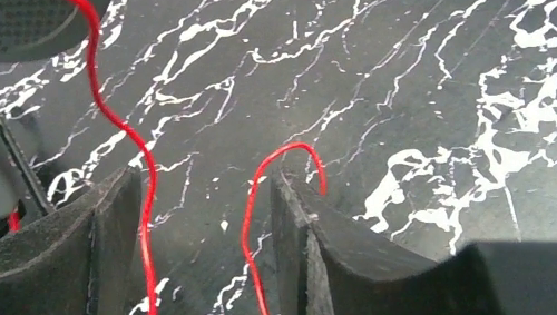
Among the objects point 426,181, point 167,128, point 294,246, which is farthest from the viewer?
point 167,128

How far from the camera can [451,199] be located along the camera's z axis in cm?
28.8

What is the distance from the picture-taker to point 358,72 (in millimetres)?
340

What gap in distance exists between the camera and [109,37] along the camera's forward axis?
1.460ft

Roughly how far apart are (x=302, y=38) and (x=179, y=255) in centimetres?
18.3

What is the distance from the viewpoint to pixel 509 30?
316 millimetres

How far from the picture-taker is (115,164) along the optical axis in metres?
0.380

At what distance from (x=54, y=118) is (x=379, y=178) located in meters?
0.298

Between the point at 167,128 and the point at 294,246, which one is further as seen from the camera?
the point at 167,128

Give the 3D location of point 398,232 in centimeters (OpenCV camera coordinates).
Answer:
(6.8, 4.2, 29.0)

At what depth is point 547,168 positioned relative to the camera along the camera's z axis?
27.8 centimetres

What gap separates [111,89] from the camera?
41.5 cm

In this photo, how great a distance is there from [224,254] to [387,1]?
21.4 centimetres

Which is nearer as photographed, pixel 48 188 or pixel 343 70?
pixel 343 70

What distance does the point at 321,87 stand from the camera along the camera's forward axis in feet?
1.131

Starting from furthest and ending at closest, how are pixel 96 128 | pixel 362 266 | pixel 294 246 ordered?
pixel 96 128 → pixel 294 246 → pixel 362 266

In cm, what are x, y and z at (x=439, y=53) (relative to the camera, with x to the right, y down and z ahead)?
(10.5, -6.9, 32.5)

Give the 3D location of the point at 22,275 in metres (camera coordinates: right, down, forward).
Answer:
(-0.035, 0.016, 0.064)

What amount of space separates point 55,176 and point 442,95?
1.015ft

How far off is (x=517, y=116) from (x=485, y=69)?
0.121 feet

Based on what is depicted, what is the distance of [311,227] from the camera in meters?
0.093

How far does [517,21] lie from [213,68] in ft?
0.708

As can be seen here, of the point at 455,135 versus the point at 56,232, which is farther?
the point at 455,135
